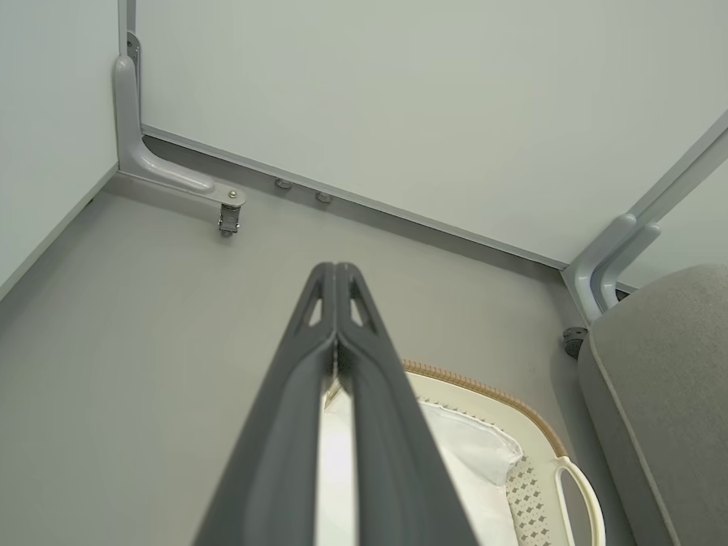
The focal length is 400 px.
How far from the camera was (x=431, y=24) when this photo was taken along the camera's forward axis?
61.4 centimetres

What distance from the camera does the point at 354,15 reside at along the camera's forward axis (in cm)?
60.4

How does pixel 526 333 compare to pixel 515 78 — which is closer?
pixel 515 78

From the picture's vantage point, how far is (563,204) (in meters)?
0.822

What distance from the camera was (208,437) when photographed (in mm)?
477

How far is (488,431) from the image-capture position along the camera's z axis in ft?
1.705

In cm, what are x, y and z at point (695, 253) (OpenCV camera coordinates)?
(71.3, -4.3, 89.1)

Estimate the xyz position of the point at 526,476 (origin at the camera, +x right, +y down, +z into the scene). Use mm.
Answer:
(199, 251, 490)

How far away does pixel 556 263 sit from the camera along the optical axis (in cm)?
92.8

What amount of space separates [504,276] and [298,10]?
0.696 meters

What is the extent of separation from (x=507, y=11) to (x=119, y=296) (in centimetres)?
72.1

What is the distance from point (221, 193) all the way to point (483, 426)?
561 mm

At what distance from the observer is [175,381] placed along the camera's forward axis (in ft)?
1.666

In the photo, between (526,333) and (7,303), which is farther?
(526,333)

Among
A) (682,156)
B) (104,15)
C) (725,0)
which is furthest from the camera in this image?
(682,156)

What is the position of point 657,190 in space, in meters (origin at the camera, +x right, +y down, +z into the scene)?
(0.564, -0.159, 0.796)

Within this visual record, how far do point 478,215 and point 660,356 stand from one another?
0.402 metres

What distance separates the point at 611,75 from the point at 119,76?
75.7 centimetres

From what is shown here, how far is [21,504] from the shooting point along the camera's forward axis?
0.354m

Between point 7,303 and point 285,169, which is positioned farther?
point 285,169

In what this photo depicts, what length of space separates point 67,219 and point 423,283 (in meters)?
0.638

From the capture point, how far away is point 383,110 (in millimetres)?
702

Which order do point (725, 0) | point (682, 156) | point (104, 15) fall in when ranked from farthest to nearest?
point (682, 156) → point (725, 0) → point (104, 15)
